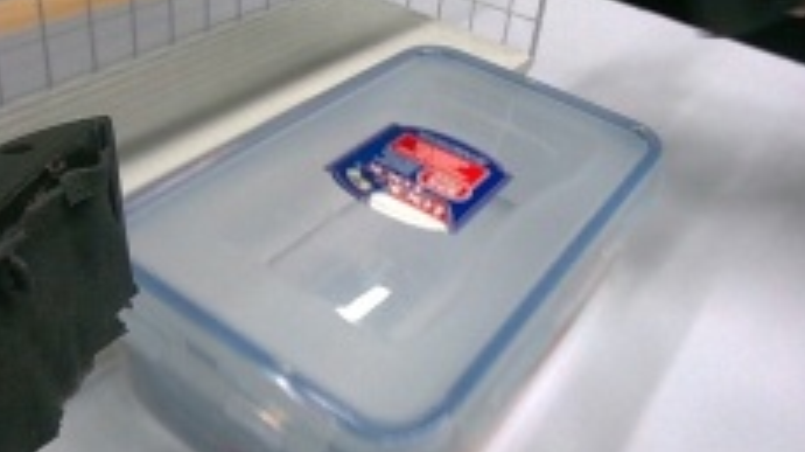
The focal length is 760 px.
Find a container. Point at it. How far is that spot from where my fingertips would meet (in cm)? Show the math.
Where the fingertips would meet: at (491, 173), depth ≈ 11.4 cm
Container: at (369, 261), depth ≈ 22.2 cm
Ahead = object depth - fingertip depth = 22.2 - 11.4 = 10.8 cm
Right of the fingertips ≈ -2.6 cm
Down from the fingertips ≈ 3.3 cm
Total distance = √(ahead² + right² + down²) = √(10.8² + (-2.6)² + 3.3²) = 11.6 cm
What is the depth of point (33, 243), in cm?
7.2
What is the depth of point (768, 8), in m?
0.273
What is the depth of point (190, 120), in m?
0.373
